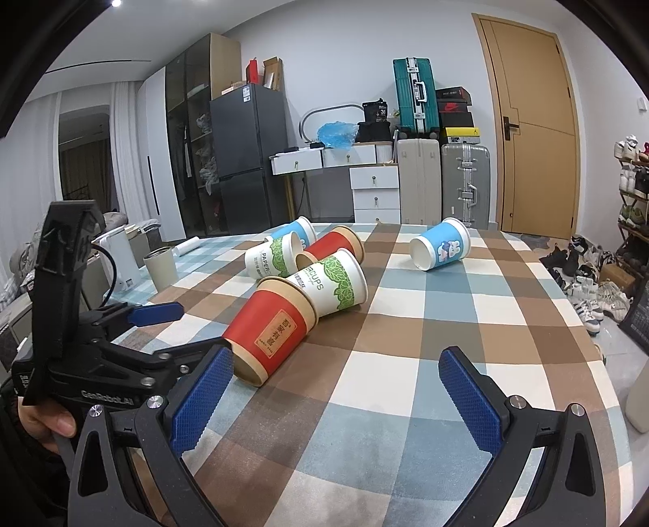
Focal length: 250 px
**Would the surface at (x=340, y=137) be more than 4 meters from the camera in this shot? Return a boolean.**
False

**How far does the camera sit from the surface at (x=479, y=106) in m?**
1.67

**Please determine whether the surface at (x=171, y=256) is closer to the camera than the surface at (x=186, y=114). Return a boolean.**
True

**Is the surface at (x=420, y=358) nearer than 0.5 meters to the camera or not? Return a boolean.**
True

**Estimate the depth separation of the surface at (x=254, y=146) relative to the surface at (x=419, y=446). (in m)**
1.86

